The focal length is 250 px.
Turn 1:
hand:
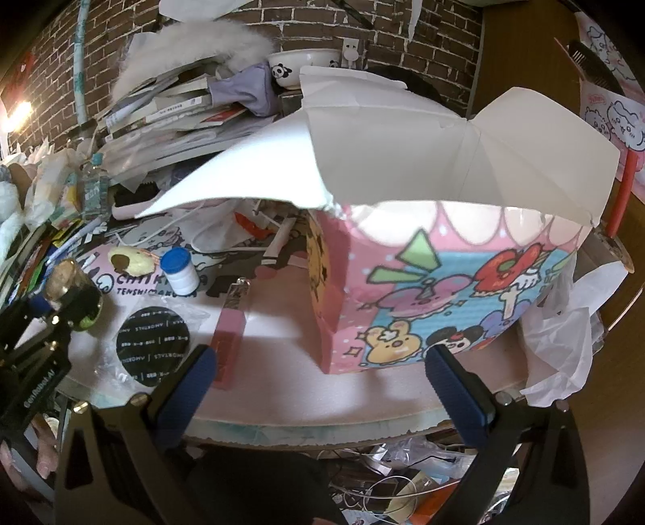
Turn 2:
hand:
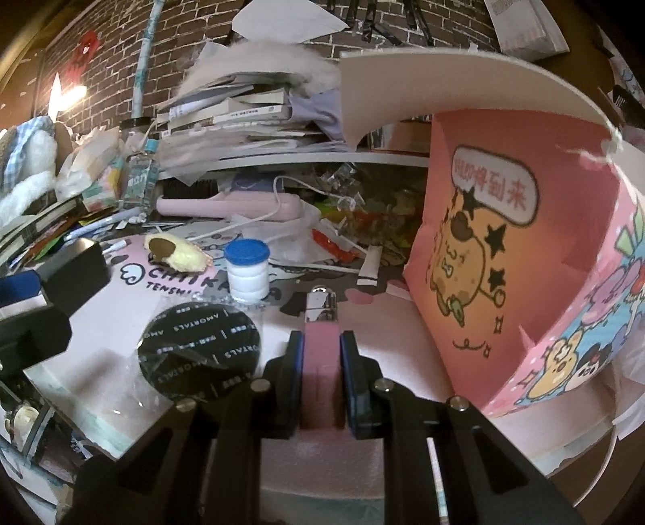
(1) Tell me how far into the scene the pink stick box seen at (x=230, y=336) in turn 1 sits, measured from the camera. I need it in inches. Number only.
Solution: 6.5
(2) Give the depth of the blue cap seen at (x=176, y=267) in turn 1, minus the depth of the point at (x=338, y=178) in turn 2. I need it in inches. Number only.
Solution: -3.5
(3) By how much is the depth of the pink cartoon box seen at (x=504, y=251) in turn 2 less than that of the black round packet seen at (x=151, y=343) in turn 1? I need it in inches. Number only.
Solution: 2.6
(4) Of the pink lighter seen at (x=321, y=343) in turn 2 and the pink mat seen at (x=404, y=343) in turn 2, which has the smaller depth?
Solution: pink lighter
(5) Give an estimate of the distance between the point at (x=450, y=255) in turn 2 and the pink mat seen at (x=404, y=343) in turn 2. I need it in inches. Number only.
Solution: 2.4
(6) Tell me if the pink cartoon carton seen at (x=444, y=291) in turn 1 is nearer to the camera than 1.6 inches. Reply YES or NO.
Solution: NO
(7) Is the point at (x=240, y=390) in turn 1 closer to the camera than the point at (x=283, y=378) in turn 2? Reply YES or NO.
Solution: NO
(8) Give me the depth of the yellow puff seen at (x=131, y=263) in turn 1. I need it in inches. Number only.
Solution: 7.7
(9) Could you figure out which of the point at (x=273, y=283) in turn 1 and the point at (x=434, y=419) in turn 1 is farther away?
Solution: point at (x=273, y=283) in turn 1
